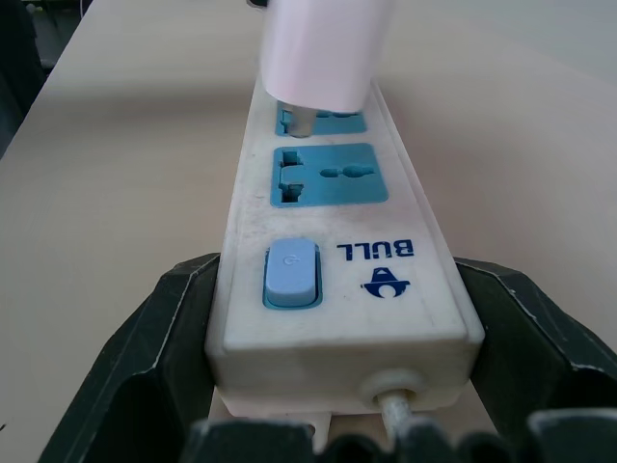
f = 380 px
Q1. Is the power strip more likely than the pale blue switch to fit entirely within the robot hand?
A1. no

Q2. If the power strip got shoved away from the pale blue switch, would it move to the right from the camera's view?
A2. yes

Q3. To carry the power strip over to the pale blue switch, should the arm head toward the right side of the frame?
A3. no

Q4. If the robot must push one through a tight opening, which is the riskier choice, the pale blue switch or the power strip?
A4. the power strip

